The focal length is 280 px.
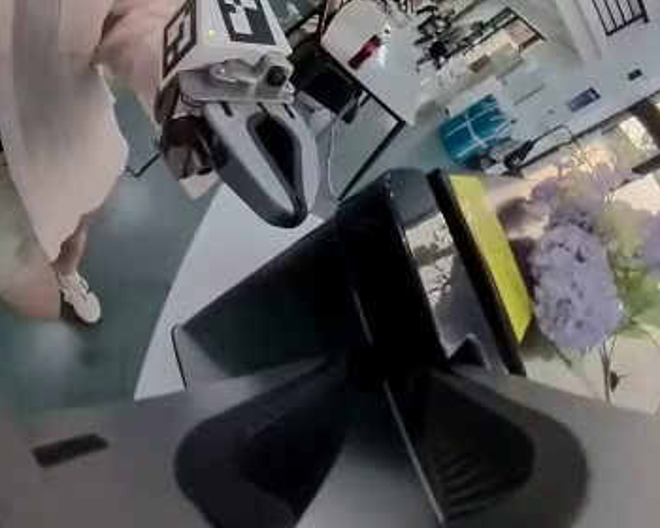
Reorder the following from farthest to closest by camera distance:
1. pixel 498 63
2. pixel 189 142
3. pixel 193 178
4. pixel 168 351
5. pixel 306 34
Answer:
pixel 498 63
pixel 306 34
pixel 168 351
pixel 193 178
pixel 189 142

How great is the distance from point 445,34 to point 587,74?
94.40 inches

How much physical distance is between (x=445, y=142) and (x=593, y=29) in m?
2.77

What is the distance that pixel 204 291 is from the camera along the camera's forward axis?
514 mm

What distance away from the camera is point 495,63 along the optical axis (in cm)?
352.8

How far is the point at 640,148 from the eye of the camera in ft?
6.45

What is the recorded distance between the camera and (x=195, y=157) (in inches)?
8.89

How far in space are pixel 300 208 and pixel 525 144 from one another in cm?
428.2

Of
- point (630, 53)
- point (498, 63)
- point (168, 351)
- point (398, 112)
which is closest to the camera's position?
point (168, 351)

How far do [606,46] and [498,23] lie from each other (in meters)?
3.04

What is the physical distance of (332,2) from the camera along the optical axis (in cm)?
109.0

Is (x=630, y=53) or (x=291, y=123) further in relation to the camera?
(x=630, y=53)

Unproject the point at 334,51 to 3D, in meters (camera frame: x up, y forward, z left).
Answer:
(0.966, 1.104, 0.016)

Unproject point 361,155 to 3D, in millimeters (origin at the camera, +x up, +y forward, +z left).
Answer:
(883, 2210, -234)

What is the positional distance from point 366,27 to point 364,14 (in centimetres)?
25.8

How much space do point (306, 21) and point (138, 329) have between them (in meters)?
1.91

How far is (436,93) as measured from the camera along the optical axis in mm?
4073

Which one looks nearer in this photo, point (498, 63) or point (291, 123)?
point (291, 123)

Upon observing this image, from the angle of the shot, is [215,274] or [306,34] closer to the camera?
[215,274]

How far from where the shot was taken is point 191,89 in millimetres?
175

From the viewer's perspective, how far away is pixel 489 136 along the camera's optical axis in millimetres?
3010

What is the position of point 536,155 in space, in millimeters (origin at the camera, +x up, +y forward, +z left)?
(1532, 3228, -2957)

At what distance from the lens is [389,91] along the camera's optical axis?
1.30 meters
